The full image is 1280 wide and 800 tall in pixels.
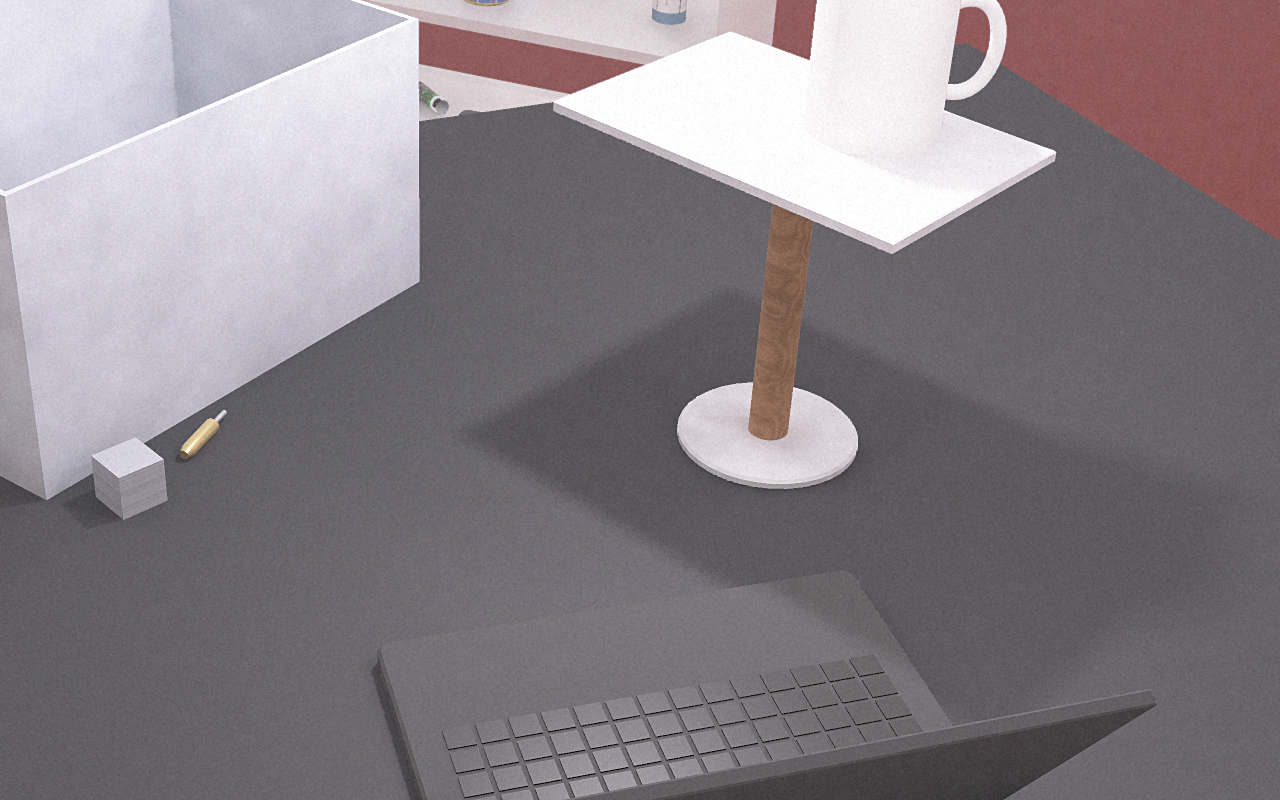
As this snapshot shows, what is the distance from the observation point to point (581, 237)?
1573 mm

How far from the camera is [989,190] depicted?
1.140 meters

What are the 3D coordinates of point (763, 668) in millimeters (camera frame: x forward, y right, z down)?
(1103, 73, 158)

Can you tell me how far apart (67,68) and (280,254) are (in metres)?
0.265

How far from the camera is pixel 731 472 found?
1.280 meters

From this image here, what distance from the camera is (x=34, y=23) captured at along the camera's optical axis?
1.404 meters

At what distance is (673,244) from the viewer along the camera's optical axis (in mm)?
1572

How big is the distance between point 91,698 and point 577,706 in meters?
0.276

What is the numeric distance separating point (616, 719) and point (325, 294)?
0.479m

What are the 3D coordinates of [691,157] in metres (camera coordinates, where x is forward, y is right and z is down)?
(1.152, 0.032, -0.149)

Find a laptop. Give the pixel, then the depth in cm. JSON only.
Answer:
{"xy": [711, 707], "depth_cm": 107.1}

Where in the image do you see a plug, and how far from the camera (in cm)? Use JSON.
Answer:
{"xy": [201, 436], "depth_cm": 127.6}

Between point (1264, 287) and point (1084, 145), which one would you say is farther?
point (1084, 145)

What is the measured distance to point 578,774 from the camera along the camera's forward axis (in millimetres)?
1019

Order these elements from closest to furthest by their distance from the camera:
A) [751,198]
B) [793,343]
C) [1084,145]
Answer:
[793,343] < [751,198] < [1084,145]

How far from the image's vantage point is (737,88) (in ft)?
4.088

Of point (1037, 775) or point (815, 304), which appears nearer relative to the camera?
point (1037, 775)

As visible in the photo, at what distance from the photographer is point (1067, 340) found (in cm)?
147.5

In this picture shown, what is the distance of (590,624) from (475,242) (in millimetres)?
513
